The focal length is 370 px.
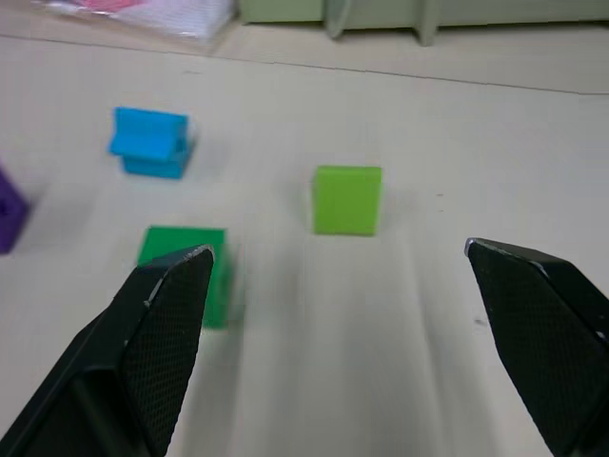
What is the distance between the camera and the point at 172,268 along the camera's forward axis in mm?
74

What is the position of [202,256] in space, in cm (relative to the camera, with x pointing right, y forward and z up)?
(-2.6, 9.6, -0.8)

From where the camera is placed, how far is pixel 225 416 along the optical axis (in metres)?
0.135

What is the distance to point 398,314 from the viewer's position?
0.165m

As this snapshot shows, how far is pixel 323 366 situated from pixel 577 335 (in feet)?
0.337

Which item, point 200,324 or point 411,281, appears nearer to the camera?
point 200,324

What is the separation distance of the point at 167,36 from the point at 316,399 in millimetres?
321

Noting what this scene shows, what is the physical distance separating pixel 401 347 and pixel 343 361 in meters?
0.025

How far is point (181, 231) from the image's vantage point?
145mm

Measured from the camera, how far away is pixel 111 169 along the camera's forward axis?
0.698 feet

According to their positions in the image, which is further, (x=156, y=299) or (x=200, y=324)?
(x=200, y=324)

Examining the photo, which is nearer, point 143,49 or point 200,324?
point 200,324

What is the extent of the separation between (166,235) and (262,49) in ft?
0.770

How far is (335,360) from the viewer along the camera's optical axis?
15.1 cm

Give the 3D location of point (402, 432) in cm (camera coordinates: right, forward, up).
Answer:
(3.6, 13.4, -7.5)

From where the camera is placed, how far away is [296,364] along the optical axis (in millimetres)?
149

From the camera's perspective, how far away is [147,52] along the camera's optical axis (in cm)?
30.5
